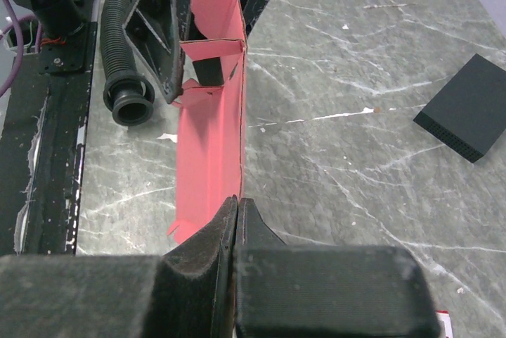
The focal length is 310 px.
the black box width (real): 0.099 m
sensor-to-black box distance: 0.427 m
